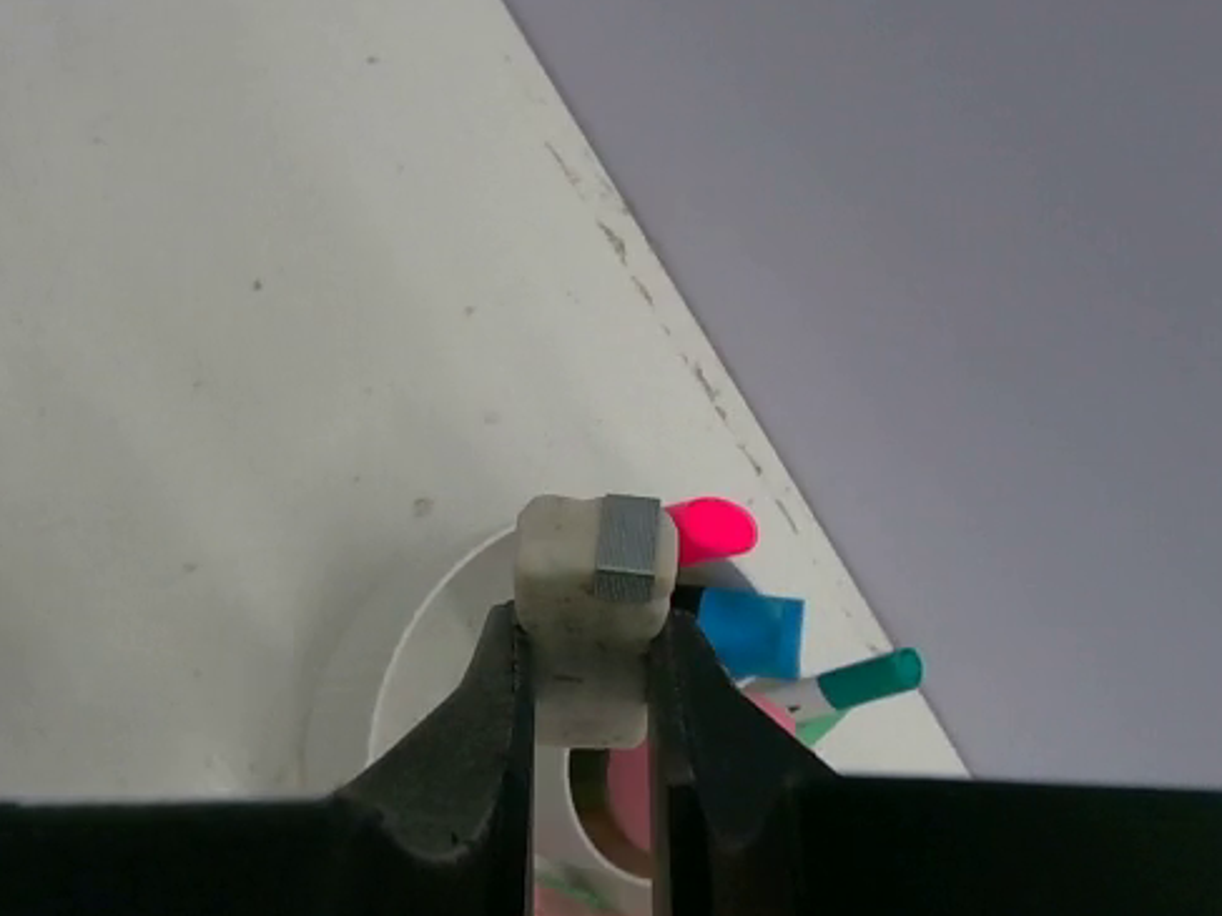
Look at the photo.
Q: The small pale eraser at (598, 560): how wide?
A: 1.9 centimetres
Q: Which of the pink marker at (713, 528) and the small pale eraser at (598, 560) is at the front, depth-wise?
A. the pink marker
B. the small pale eraser
A: B
